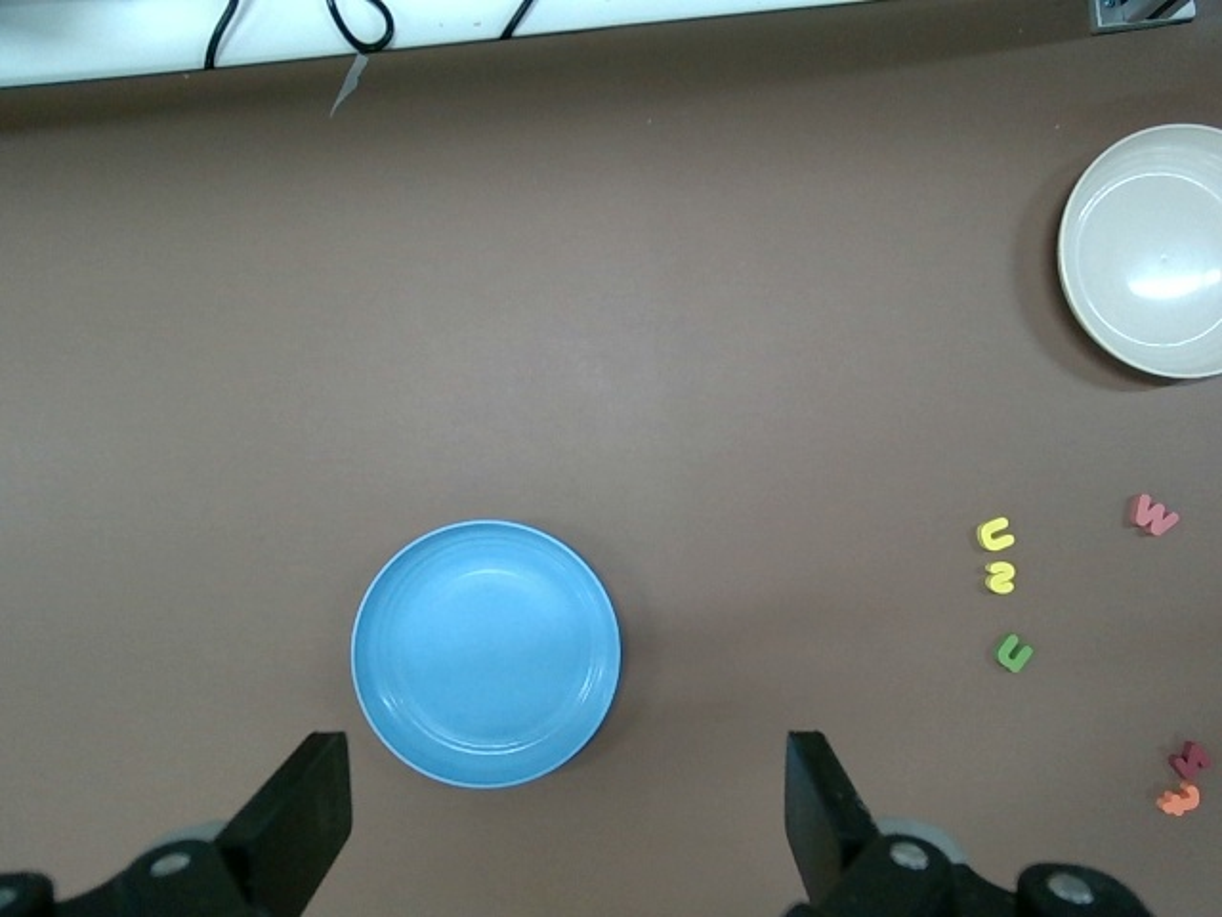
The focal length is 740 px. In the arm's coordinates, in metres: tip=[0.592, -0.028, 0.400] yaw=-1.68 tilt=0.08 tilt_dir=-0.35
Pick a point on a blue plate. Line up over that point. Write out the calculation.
Blue plate: at (485, 635)
Where the gripper would land: (594, 542)
Offset right in the image ≈ -0.084 m
Offset up in the image ≈ -0.069 m
Image right, in the arm's axes = (cos(yaw), sin(yaw)) = (cos(-1.68), sin(-1.68)) = (-0.109, -0.994)
Image up, in the arm's axes = (-sin(yaw), cos(yaw)) = (0.994, -0.109)
Move = offset right × image right + offset up × image up = -0.084 × (-0.109, -0.994) + (-0.069) × (0.994, -0.109) = (-0.059, 0.091) m
New position = tip + move = (0.592, -0.028) + (-0.059, 0.091) = (0.533, 0.063) m
Length of the move = √((-0.059)² + 0.091²) = 0.108 m
Lined up already (within 0.02 m)? 0.108 ≥ 0.02, so no
